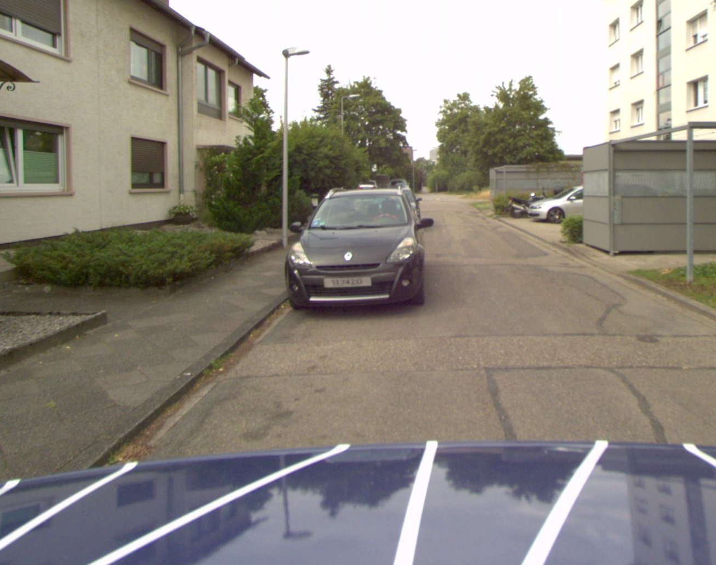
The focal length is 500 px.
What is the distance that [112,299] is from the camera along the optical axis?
701 cm

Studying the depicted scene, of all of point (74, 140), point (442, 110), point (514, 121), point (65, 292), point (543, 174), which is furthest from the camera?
point (442, 110)

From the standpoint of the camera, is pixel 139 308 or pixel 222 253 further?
pixel 222 253

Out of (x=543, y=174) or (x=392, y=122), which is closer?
(x=543, y=174)

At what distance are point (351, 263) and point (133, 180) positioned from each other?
10.1 metres

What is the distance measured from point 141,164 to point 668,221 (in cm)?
1279

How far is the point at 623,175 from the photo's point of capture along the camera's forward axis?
9034mm

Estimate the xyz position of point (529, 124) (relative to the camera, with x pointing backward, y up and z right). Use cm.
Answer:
(-2732, 918, 1025)

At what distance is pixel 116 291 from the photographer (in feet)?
23.0

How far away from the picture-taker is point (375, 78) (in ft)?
146

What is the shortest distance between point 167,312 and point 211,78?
41.4 ft

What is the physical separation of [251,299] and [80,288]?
206 cm

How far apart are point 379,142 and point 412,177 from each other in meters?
8.49

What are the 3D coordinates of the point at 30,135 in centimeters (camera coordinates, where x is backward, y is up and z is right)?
(-1016, 284, -604)

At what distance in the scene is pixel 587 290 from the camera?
24.7 feet

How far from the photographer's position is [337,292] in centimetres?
577

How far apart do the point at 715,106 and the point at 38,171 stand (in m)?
22.3

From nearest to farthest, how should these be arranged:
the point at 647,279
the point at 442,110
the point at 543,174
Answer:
1. the point at 647,279
2. the point at 543,174
3. the point at 442,110

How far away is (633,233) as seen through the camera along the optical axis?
9.26m

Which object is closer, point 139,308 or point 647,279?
point 139,308

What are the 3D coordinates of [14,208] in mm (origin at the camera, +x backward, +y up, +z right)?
(-9938, 1413, -5997)

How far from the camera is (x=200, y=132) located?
15.8m

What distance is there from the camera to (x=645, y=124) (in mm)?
23876
